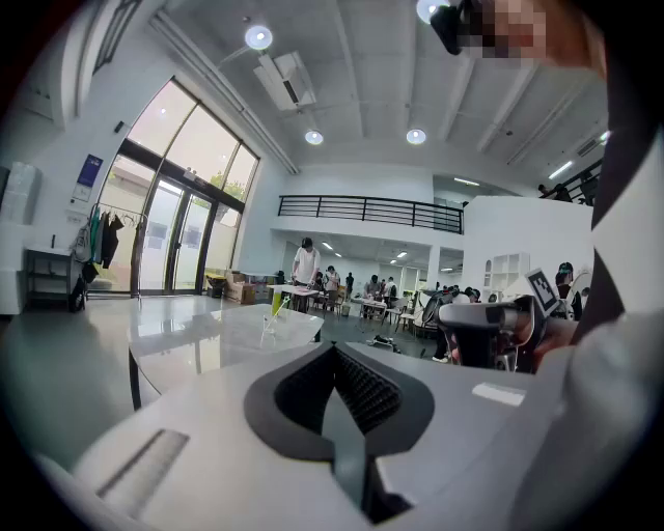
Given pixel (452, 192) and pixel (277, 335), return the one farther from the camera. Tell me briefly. That's pixel (452, 192).
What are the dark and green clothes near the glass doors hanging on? A clothes rack
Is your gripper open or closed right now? Your gripper is open, with a gap between its two dark jaws.
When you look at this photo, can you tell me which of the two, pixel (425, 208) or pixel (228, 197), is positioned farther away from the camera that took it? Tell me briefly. Pixel (425, 208) sits farther back.
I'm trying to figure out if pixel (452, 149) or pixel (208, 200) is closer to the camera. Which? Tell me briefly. Pretty sure it's pixel (208, 200).
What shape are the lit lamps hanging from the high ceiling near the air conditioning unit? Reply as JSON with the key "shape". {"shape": "round"}
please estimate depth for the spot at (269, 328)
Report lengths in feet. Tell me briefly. Depth: 2.8 feet.
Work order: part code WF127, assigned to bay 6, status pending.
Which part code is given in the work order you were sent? The part code is WF127.
